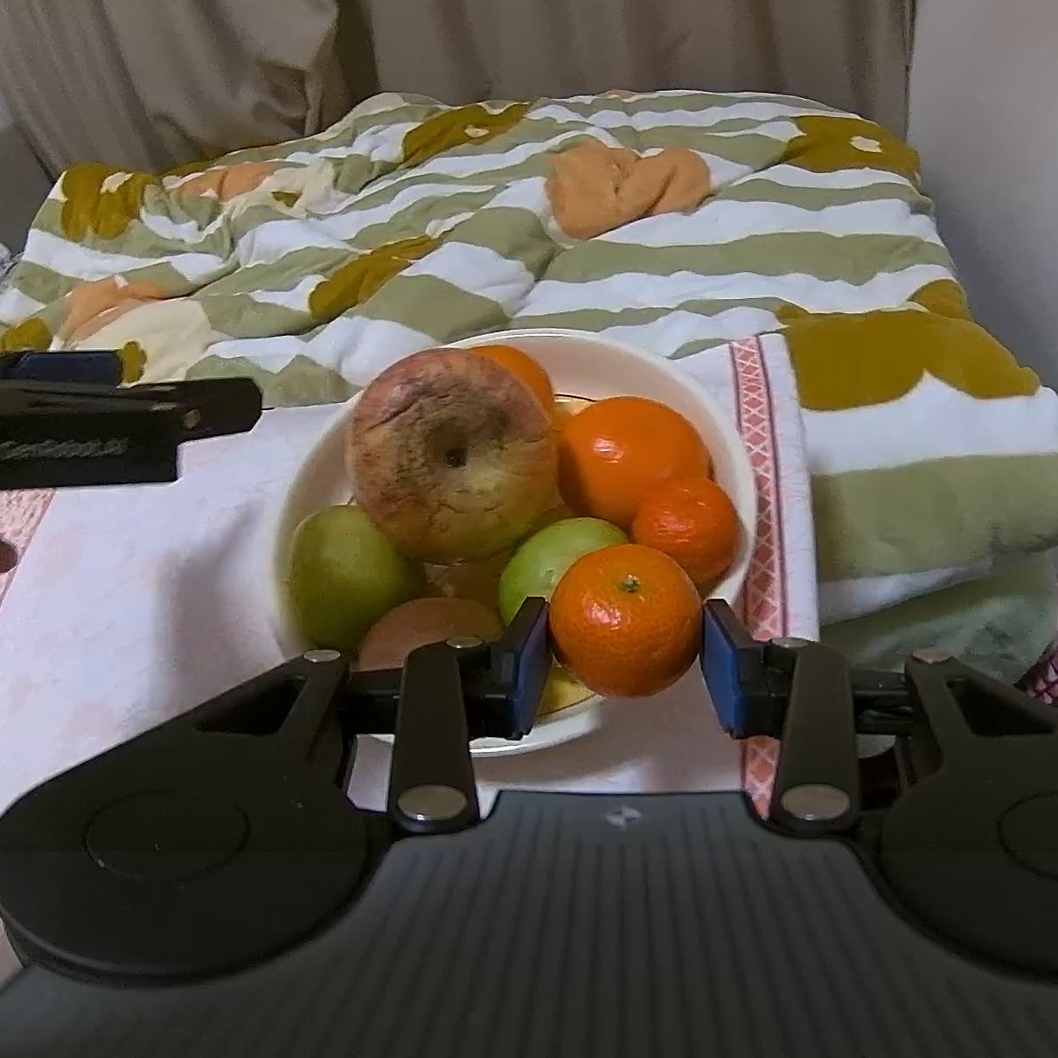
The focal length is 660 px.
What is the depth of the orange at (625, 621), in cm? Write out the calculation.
Actual size ≈ 3.2 cm
Opposite edges: (625, 545), (625, 696)
Size in the image = 696 − 545 = 151 px
Distance from the camera = focal length × actual size / size in the image = 660 × 3.2 / 151 = 14.0 cm
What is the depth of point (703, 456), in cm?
24.8
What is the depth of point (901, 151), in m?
0.874
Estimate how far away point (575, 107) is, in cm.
103.8
